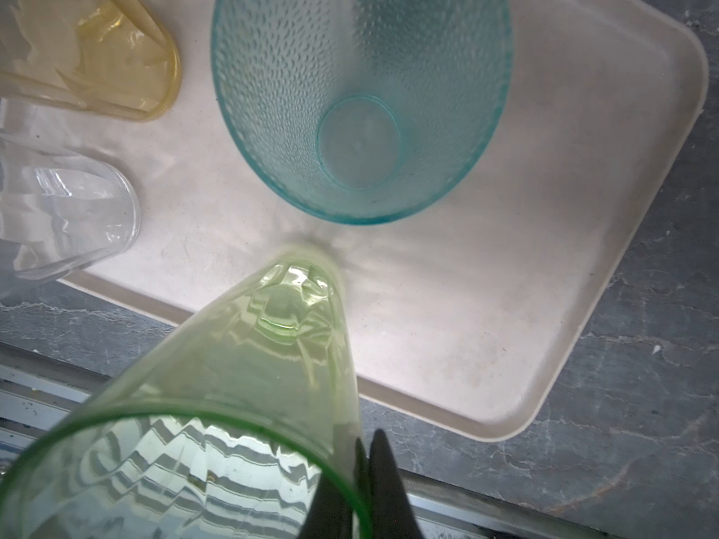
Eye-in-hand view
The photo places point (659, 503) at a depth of 9.8 inches.
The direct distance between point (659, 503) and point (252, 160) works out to 15.2 inches.
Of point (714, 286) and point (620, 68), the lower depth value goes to point (620, 68).
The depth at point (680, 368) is 8.9 inches.
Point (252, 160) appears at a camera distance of 3.3 inches.
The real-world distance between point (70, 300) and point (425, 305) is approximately 9.8 inches.
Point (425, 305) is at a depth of 8.3 inches.
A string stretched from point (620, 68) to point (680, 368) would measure 8.2 inches.
